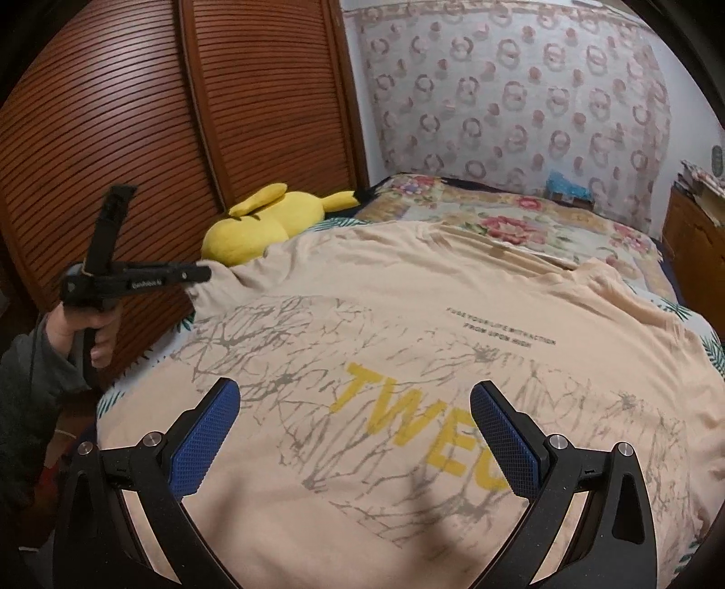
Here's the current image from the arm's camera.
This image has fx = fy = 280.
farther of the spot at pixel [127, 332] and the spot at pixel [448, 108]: spot at pixel [448, 108]
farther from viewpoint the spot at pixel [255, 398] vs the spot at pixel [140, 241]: spot at pixel [140, 241]
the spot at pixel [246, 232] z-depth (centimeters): 64.7
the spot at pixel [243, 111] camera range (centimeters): 69.7
